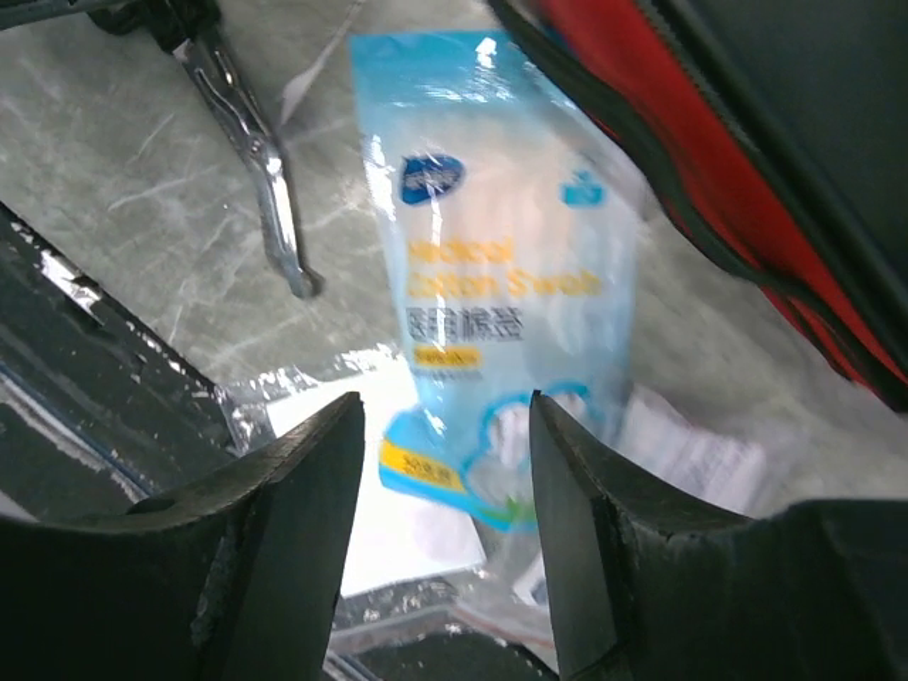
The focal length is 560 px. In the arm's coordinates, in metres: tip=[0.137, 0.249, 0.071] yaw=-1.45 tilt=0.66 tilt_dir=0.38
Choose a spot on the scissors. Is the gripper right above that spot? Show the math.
Scissors: pixel (256, 142)
Going straight down, the gripper lands at: (470, 370)
Gap right in the image ≈ -0.082 m
Gap up in the image ≈ 0.074 m
Image right, in the arm's axes = (cos(yaw), sin(yaw)) = (cos(-1.45), sin(-1.45)) = (0.121, -0.993)
Image up, in the arm's axes = (-sin(yaw), cos(yaw)) = (0.993, 0.121)
Move = gap right · image right + gap up · image up = -0.082 · (0.121, -0.993) + 0.074 · (0.993, 0.121) = (0.064, 0.090) m
Goal = tip + move = (0.137, 0.249) + (0.064, 0.090) = (0.201, 0.339) m
Length of the move = √(0.064² + 0.090²) = 0.110 m
Lined up (within 0.02 m)? 0.110 ≥ 0.02, so no
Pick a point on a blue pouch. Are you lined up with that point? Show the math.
Blue pouch: pixel (497, 270)
Going straight down, the gripper lands at: (470, 370)
Gap right in the image ≈ 0.007 m
Gap up in the image ≈ 0.031 m
Image right, in the arm's axes = (cos(yaw), sin(yaw)) = (cos(-1.45), sin(-1.45)) = (0.121, -0.993)
Image up, in the arm's axes = (-sin(yaw), cos(yaw)) = (0.993, 0.121)
Move = gap right · image right + gap up · image up = 0.007 · (0.121, -0.993) + 0.031 · (0.993, 0.121) = (0.032, -0.003) m
Goal = tip + move = (0.137, 0.249) + (0.032, -0.003) = (0.169, 0.246) m
Length of the move = √(0.032² + (-0.003)²) = 0.032 m
Lined up (within 0.02 m)? 0.032 ≥ 0.02, so no
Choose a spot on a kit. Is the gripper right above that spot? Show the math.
Kit: pixel (710, 186)
Going straight down, the gripper lands at: (470, 370)
Gap right in the image ≈ 0.062 m
Gap up in the image ≈ 0.057 m
Image right, in the arm's axes = (cos(yaw), sin(yaw)) = (cos(-1.45), sin(-1.45)) = (0.121, -0.993)
Image up, in the arm's axes = (-sin(yaw), cos(yaw)) = (0.993, 0.121)
Move = gap right · image right + gap up · image up = 0.062 · (0.121, -0.993) + 0.057 · (0.993, 0.121) = (0.064, -0.055) m
Goal = tip + move = (0.137, 0.249) + (0.064, -0.055) = (0.201, 0.194) m
Length of the move = √(0.064² + (-0.055)²) = 0.084 m
Lined up (within 0.02 m)? 0.084 ≥ 0.02, so no
